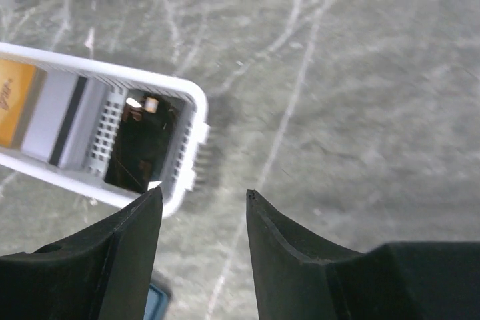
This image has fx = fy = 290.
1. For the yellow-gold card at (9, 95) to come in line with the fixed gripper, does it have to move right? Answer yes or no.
yes
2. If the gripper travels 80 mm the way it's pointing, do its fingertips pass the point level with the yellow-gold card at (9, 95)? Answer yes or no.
no
